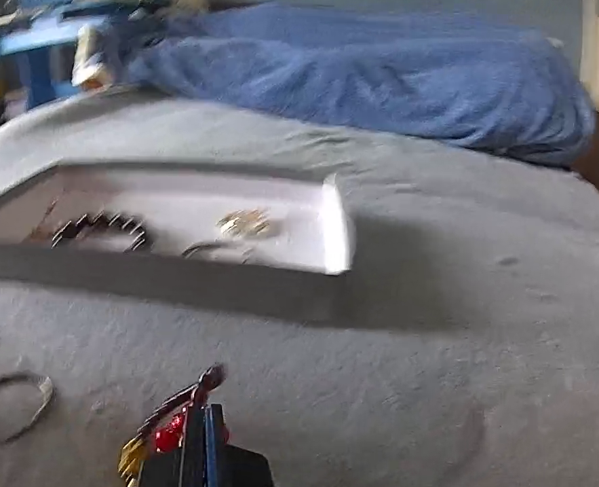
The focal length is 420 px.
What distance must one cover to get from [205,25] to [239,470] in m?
1.459

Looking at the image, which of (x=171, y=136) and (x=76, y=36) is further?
(x=76, y=36)

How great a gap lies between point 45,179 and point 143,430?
0.338m

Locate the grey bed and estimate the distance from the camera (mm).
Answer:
[442, 383], 216 mm

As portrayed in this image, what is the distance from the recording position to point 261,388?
196mm

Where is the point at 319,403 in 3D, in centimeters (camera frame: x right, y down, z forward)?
(1.2, 7.6, 19.2)

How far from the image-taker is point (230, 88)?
1.029 metres

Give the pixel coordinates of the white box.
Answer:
(330, 233)

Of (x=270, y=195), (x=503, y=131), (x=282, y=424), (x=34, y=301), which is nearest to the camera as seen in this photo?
(x=282, y=424)

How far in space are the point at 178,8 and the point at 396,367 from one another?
5.889ft

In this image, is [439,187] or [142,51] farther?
[142,51]

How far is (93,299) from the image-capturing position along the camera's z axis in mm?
241

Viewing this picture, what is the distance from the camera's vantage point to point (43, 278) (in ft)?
0.789

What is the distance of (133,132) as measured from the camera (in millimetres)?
687

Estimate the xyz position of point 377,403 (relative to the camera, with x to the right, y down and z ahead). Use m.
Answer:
(0.042, 0.077, 0.197)

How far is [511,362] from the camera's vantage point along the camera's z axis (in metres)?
0.241

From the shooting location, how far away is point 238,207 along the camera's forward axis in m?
0.392

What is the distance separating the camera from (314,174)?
40.3 cm

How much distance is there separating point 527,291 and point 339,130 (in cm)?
59.3
